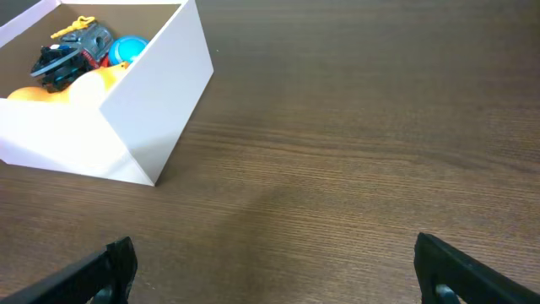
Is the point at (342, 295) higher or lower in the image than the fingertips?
lower

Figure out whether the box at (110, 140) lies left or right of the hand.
left

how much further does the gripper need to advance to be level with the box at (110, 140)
0.132m

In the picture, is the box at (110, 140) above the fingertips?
yes

